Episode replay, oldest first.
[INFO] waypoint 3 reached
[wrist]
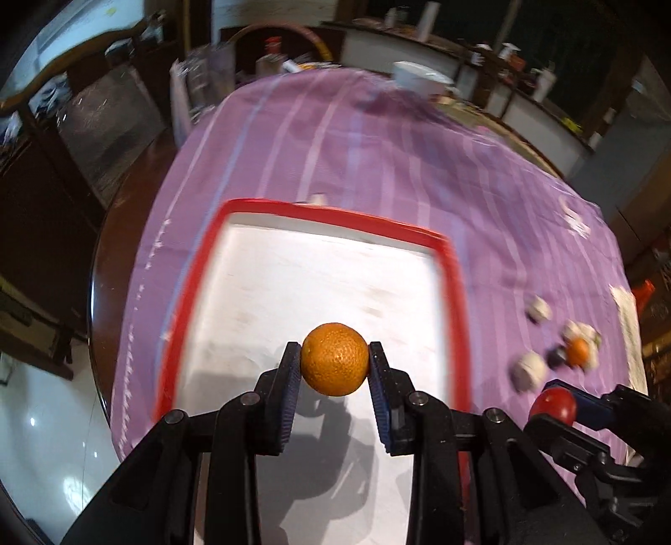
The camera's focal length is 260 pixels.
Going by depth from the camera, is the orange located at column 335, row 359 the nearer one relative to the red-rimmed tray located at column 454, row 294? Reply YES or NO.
YES.
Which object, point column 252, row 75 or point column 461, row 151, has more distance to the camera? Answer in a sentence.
From the camera's viewpoint, the farther of point column 252, row 75 and point column 461, row 151 is point column 252, row 75.
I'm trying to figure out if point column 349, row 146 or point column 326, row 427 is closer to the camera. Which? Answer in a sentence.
For point column 349, row 146 versus point column 326, row 427, closer to the camera is point column 326, row 427.
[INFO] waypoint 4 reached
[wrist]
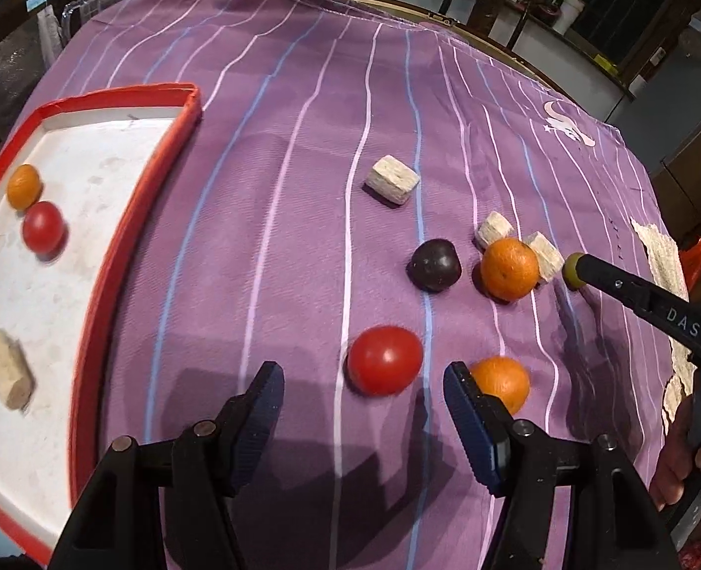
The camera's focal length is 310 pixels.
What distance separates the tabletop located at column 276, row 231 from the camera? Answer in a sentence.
The camera's distance to the tabletop located at column 276, row 231 comes out to 0.157 m.
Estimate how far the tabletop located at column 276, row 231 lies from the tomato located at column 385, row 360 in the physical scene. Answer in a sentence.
distance from the tomato located at column 385, row 360 to the tabletop located at column 276, row 231 is roughly 0.088 m
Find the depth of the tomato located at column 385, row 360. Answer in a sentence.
From where the picture was taken, the tomato located at column 385, row 360 is about 0.117 m away.
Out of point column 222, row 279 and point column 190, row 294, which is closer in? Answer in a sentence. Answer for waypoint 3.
Between point column 222, row 279 and point column 190, row 294, the one that comes first in depth is point column 190, row 294.
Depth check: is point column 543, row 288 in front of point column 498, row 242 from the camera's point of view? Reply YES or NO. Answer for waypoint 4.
NO.
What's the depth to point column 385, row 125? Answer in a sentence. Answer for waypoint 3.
Seen from the camera, point column 385, row 125 lies at a depth of 0.342 m.
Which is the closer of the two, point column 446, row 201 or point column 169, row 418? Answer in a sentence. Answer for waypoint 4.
Of point column 169, row 418 and point column 446, row 201, the one nearer the lens is point column 169, row 418.
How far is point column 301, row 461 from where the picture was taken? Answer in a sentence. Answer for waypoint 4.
Seen from the camera, point column 301, row 461 lies at a depth of 0.115 m.
